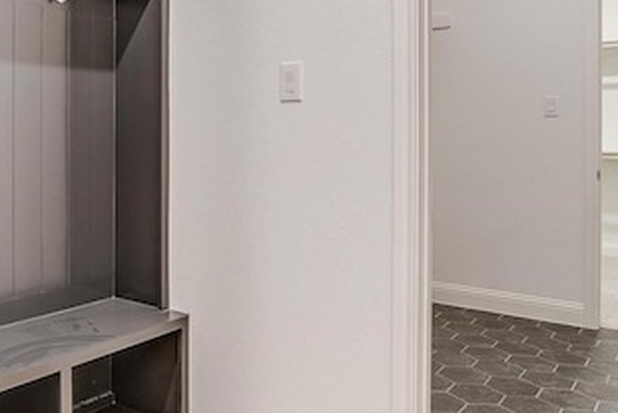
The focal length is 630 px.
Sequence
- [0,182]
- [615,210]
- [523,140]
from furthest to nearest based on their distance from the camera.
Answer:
1. [615,210]
2. [523,140]
3. [0,182]

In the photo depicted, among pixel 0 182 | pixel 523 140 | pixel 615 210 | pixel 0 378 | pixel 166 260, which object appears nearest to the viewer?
pixel 0 378

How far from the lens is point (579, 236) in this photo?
407 cm

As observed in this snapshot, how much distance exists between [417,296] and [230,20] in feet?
3.34

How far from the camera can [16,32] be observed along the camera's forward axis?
6.12 feet

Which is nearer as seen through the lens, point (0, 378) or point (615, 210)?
point (0, 378)

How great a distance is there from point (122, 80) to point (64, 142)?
33 centimetres

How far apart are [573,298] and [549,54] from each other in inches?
56.0

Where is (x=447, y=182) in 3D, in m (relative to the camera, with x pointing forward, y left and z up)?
(4.49, -0.88, 0.18)

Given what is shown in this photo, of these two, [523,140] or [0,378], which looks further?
[523,140]

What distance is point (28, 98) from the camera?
1933 mm

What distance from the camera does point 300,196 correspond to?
196 centimetres

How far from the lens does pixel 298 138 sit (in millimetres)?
1949

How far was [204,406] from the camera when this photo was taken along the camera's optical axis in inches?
87.6

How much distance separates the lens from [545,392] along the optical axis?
10.2 ft

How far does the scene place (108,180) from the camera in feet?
7.43

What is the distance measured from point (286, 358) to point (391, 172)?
2.21 feet

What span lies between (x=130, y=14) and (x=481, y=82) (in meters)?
2.72

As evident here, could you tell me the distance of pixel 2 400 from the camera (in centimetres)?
188

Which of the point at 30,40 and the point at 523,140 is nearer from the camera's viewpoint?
the point at 30,40

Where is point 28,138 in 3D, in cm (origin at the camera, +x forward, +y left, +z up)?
(195, 92, 22)

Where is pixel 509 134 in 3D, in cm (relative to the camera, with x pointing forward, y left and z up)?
(423, -120, 47)

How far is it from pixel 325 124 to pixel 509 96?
2621 millimetres
